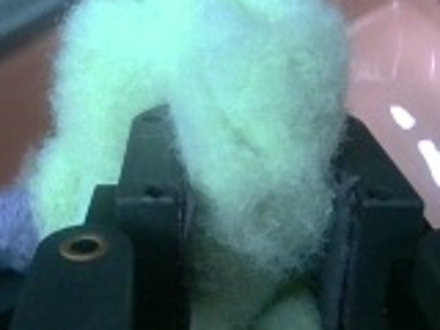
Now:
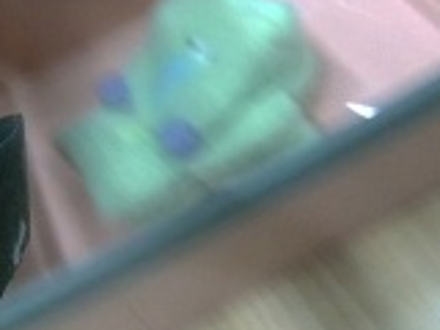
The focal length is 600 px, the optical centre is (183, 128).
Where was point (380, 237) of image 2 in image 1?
out of view
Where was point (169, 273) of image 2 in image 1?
out of view
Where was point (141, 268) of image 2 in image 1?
out of view
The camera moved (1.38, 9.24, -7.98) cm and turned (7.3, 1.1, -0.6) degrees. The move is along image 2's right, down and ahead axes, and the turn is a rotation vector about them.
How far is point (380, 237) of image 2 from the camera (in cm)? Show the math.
In image 1: out of view, so can't triangulate
Estimated depth ≈ 23.5 cm
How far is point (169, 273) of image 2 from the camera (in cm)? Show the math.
In image 1: out of view, so can't triangulate
Estimated depth ≈ 18.8 cm
